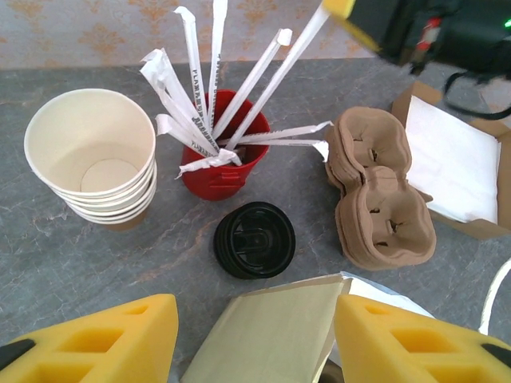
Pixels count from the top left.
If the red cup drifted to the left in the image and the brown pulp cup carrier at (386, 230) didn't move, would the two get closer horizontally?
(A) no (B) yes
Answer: A
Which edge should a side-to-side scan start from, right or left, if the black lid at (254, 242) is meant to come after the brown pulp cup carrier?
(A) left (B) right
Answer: B
